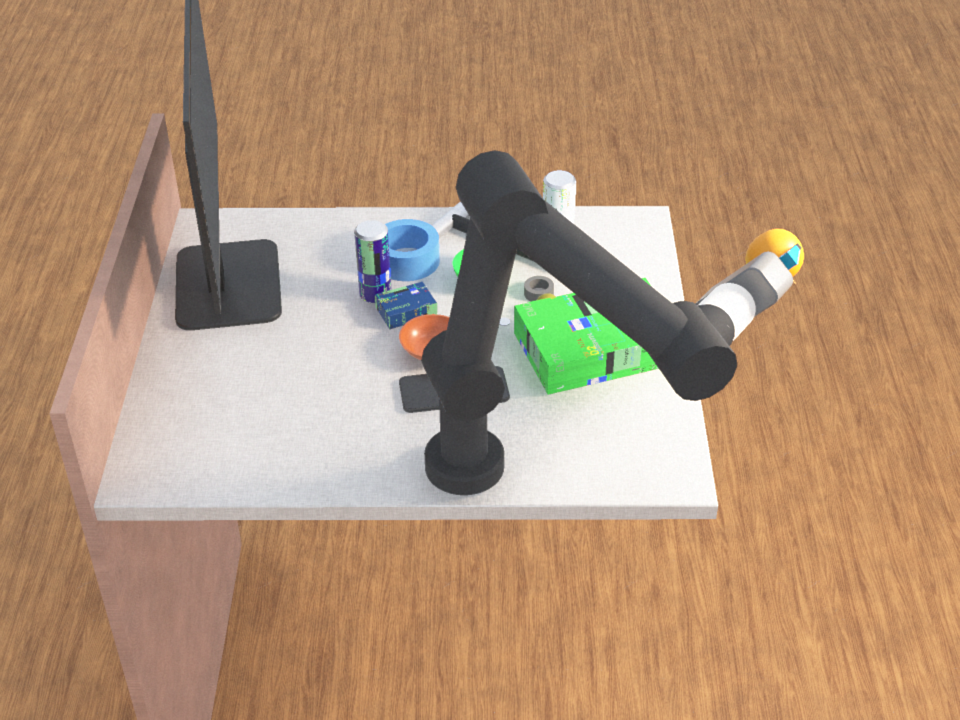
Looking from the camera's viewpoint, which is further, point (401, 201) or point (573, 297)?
point (401, 201)

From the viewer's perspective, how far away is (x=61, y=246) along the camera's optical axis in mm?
3951

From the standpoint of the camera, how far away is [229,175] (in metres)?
4.21

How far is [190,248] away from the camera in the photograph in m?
2.40

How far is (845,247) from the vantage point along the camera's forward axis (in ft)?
12.84

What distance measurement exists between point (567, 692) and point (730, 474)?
0.72 metres

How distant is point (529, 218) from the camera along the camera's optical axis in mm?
1704

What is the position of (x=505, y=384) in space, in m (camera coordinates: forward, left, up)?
(2.135, -0.039, -0.037)

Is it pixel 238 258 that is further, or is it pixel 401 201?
pixel 401 201

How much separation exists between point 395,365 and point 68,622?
119.0 centimetres

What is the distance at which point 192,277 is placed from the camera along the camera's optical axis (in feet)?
7.67

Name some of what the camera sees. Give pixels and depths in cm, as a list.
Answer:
- can (372, 259): 223.4 cm

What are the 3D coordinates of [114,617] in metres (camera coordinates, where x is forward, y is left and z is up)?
(2.108, 0.545, -0.384)

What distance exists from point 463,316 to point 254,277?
643 mm

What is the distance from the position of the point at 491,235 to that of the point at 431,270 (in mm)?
657

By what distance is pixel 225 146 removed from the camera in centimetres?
433.3

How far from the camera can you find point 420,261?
2.32 meters

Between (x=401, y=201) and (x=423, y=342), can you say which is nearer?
(x=423, y=342)
